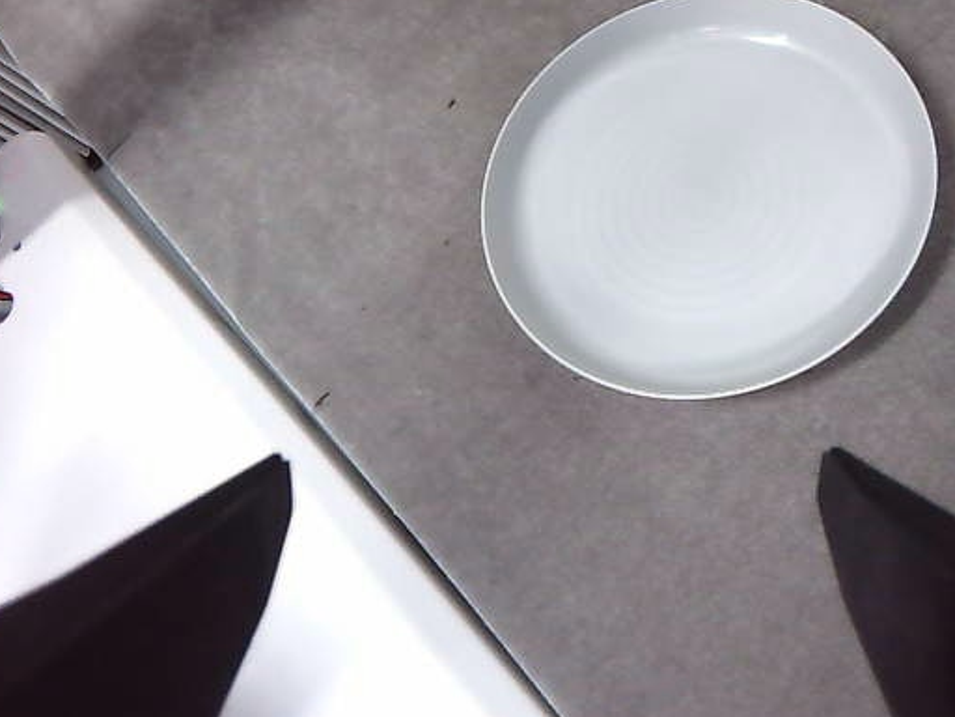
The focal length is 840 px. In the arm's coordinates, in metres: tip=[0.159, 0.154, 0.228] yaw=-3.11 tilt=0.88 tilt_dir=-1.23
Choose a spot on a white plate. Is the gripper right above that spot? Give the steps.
White plate: pixel (709, 185)
Going straight down, the gripper lands at: (757, 602)
Gap right in the image: about -0.002 m
Gap up in the image: about 0.164 m
Image right, in the arm's axes = (cos(yaw), sin(yaw)) = (cos(-3.11), sin(-3.11)) = (-1.000, -0.032)
Image up, in the arm's axes = (-sin(yaw), cos(yaw)) = (0.032, -1.000)
Move = gap right * image right + gap up * image up = -0.002 * (-1.000, -0.032) + 0.164 * (0.032, -1.000) = (0.007, -0.164) m
Target = tip + move = (0.159, 0.154) + (0.007, -0.164) = (0.166, -0.010) m
Distance to move = sqrt(0.007^2 + (-0.164)^2) = 0.164 m
Lined up (within 0.02 m)? 0.164 >= 0.02, so no
